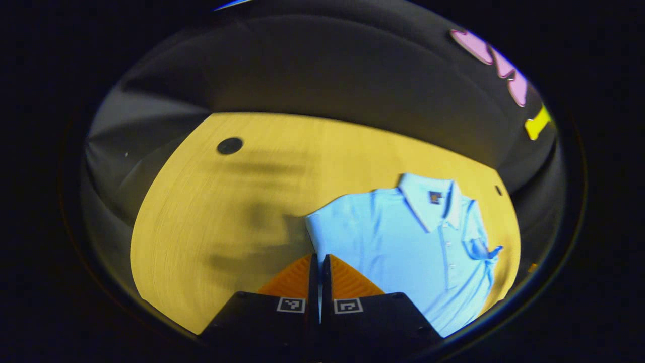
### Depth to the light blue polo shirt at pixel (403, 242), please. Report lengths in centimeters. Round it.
19 cm

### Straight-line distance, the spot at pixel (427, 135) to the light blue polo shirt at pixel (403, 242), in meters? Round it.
0.32 m

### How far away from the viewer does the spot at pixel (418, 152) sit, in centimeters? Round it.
36 cm

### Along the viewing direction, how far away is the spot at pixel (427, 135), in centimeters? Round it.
35 cm

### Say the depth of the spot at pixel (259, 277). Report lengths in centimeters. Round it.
14 cm

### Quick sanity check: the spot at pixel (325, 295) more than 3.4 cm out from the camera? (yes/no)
yes

